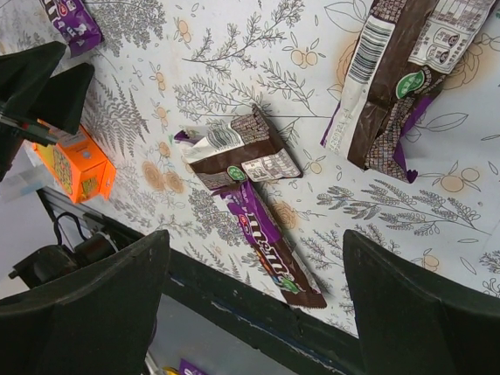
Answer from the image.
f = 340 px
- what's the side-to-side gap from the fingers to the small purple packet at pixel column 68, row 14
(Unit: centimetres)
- 18.3 centimetres left or so.
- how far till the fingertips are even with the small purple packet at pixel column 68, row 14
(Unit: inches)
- 10.2 inches in the pointing direction.
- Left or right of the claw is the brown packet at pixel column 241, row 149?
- Should be left.
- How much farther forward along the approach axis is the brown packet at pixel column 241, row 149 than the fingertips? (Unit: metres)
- About 0.114 metres.
